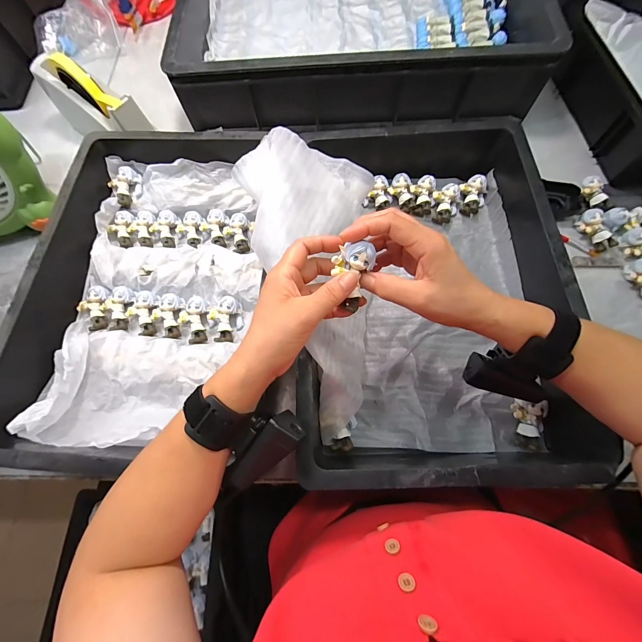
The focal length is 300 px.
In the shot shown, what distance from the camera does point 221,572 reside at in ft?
1.709

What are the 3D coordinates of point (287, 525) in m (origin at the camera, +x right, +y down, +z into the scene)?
(-0.047, 0.280, 0.411)

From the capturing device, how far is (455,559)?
0.214 m

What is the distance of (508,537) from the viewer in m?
0.211

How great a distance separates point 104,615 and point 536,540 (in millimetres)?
287

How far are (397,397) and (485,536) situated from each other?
160mm

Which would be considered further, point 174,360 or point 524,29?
point 524,29

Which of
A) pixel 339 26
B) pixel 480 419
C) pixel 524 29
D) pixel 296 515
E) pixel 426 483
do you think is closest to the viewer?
pixel 426 483

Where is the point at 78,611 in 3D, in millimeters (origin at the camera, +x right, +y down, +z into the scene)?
(-163, 196, 202)

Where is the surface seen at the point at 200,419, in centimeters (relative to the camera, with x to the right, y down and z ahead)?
(-9.0, 7.4, 22.5)

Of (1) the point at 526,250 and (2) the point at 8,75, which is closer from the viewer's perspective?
(1) the point at 526,250

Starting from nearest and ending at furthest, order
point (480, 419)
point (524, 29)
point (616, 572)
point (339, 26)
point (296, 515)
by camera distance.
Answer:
1. point (616, 572)
2. point (480, 419)
3. point (296, 515)
4. point (524, 29)
5. point (339, 26)

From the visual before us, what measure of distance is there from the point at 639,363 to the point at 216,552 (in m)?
0.656

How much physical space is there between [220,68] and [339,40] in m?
0.255

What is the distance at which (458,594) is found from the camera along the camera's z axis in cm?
19.5

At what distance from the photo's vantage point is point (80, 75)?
44.5cm

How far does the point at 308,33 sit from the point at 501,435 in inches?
28.45

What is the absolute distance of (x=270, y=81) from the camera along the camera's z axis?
0.441 meters

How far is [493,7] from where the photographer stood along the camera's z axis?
1.724 feet

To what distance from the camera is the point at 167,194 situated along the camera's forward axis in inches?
17.45

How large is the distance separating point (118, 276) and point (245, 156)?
0.244 m

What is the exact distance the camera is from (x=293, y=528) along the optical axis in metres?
0.398

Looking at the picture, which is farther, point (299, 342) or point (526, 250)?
point (526, 250)
